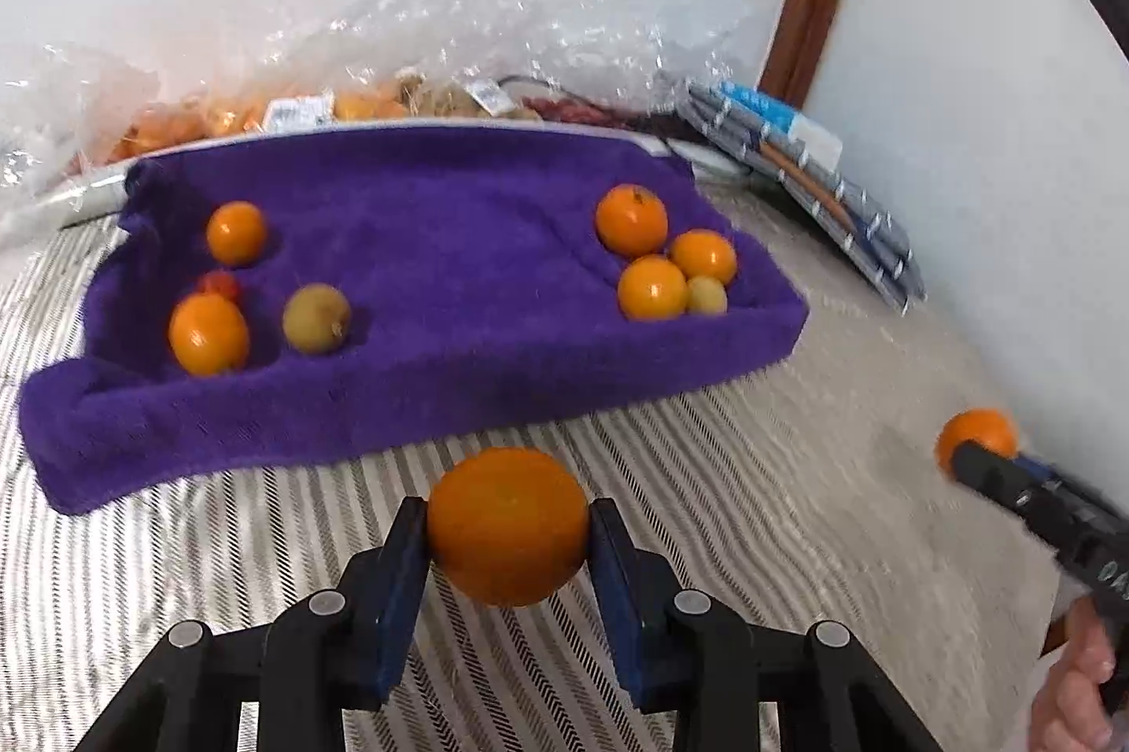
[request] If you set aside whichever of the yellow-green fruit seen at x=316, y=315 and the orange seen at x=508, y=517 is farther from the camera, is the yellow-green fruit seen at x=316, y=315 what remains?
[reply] no
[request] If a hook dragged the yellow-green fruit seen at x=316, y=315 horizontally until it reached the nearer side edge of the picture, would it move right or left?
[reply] left
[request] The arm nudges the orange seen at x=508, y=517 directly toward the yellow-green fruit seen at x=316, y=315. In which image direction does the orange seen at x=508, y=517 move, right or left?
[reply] left
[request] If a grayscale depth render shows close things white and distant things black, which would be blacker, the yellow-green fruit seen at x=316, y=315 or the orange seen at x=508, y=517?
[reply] the yellow-green fruit
